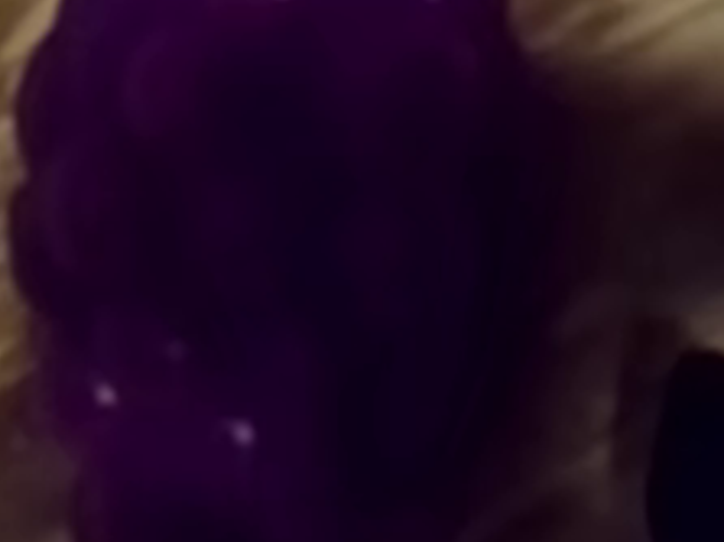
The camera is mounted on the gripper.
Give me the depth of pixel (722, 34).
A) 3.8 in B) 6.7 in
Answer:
B)
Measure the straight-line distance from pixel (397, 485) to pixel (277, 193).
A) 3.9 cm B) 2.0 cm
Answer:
A)
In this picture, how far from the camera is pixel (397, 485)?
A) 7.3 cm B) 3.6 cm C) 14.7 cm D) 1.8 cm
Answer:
C)
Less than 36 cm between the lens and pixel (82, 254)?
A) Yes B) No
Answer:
A)
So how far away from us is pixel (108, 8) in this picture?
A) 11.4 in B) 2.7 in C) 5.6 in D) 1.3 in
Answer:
C)
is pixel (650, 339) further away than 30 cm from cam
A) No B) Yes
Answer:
A)
